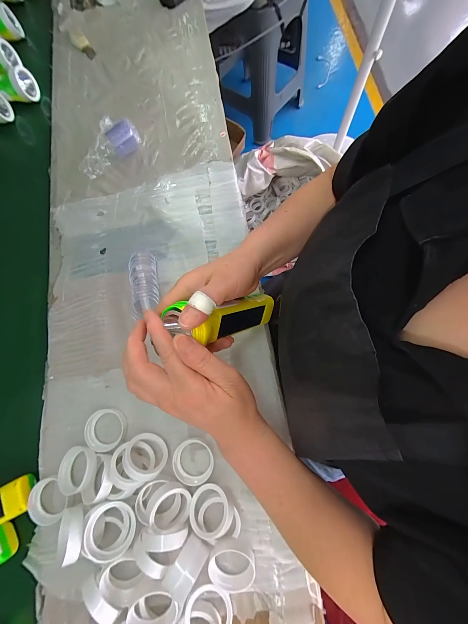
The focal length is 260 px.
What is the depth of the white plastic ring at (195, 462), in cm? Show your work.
Endpoints: (193, 438), (193, 486)
Physical size ≈ 6.2 cm
Size in pixels = 486 - 438 = 48 px
Distance from the camera = focal length · physical size / size in pixels = 260 · 6.2 / 48 = 33.6 cm
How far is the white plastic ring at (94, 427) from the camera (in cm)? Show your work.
Endpoints: (106, 408), (106, 452)
Physical size ≈ 6.0 cm
Size in pixels = 452 - 408 = 44 px
Distance from the camera = focal length · physical size / size in pixels = 260 · 6.0 / 44 = 35.5 cm
